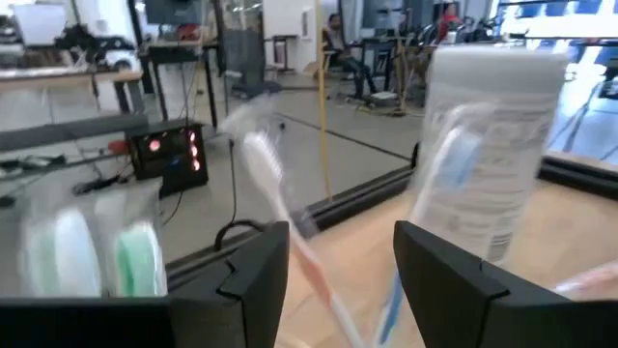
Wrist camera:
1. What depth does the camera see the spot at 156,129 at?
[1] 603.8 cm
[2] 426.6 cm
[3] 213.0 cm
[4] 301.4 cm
[3] 213.0 cm
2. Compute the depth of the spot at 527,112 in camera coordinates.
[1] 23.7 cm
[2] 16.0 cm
[1] 23.7 cm
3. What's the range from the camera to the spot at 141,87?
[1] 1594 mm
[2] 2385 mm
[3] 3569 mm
[2] 2385 mm
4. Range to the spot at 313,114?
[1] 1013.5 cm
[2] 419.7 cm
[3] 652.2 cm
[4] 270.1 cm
[2] 419.7 cm
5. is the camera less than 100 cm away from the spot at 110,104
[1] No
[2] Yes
[1] No
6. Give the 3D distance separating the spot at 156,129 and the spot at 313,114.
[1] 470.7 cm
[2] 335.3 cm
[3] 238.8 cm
[3] 238.8 cm
